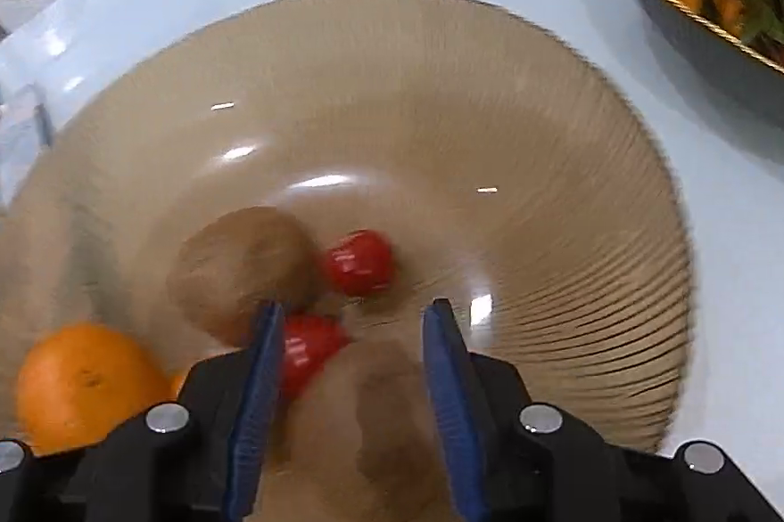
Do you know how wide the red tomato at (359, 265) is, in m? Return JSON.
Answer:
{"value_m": 0.027}
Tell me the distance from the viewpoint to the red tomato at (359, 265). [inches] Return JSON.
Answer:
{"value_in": 8.4}
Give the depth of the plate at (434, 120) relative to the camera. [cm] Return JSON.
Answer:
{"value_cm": 24.3}
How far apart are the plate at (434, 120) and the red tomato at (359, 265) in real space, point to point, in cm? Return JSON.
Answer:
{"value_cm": 7.5}
